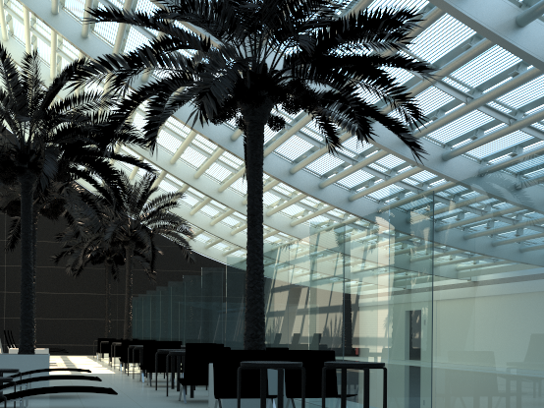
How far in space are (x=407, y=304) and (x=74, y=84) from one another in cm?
564

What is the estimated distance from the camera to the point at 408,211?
9.28m

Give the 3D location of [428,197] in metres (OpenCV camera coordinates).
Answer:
(1.69, -0.06, 9.36)

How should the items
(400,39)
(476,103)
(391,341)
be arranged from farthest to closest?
(476,103)
(400,39)
(391,341)

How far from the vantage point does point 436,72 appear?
15.8 metres

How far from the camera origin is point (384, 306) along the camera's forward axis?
1050 cm

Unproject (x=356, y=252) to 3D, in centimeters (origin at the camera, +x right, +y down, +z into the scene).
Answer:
(114, 65, 1156)

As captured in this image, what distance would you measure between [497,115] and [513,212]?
9.20 m

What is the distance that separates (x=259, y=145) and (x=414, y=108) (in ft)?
7.60

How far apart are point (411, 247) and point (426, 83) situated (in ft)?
24.8

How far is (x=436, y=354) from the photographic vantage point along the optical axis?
29.6 feet

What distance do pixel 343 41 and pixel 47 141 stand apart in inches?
335

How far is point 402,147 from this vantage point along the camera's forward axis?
19175 millimetres

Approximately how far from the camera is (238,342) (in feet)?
56.4

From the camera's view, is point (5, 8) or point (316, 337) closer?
point (316, 337)

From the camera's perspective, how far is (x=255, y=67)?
1260 centimetres

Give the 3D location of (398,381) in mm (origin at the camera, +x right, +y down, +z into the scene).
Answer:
(1348, 1888, 8971)

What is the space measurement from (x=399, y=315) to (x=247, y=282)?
3.54 meters

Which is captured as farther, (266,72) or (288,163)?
(288,163)

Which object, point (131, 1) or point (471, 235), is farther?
point (131, 1)

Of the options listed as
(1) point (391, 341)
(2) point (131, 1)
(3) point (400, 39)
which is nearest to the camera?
(1) point (391, 341)

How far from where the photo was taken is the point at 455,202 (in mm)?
8874

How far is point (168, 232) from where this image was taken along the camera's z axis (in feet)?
102
